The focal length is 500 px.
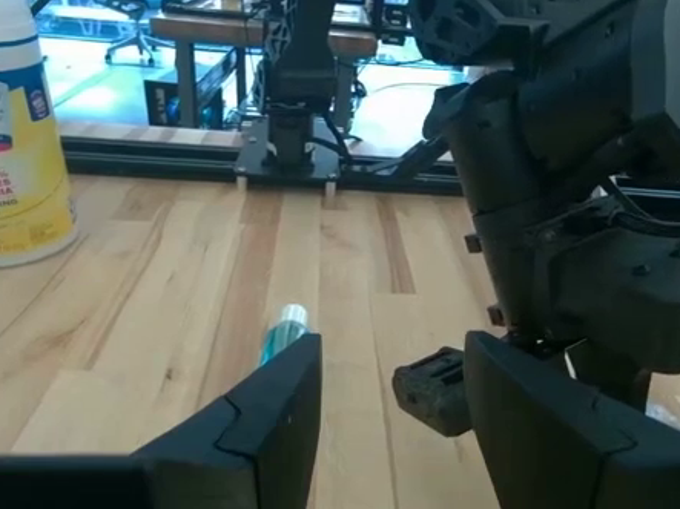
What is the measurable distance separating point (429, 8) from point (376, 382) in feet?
0.781

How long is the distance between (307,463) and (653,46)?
0.152 metres

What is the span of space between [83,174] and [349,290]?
1.249 ft

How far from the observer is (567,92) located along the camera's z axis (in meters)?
0.175

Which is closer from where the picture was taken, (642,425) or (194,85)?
(642,425)

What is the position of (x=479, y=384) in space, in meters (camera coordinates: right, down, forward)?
(0.027, 0.025, 0.094)

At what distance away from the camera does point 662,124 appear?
14.6 centimetres

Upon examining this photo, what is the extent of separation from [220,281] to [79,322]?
0.114 m

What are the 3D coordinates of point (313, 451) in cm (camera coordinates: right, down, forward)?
(-0.5, 3.7, 9.3)

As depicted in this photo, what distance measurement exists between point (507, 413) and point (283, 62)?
50.0cm

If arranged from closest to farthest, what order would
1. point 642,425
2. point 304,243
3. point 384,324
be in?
1. point 642,425
2. point 384,324
3. point 304,243

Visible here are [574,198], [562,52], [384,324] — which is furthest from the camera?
[384,324]

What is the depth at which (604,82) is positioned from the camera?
0.527 ft

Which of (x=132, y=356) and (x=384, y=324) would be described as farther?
(x=384, y=324)

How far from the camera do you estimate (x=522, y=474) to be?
78mm

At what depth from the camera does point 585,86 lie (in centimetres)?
16.7

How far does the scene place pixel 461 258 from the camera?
19.79 inches

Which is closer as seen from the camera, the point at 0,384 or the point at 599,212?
the point at 599,212

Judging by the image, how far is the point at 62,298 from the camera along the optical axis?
0.404 metres

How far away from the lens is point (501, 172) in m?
0.218

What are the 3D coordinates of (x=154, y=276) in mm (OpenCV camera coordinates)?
(-162, 20, 438)

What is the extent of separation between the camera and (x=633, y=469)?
0.173ft
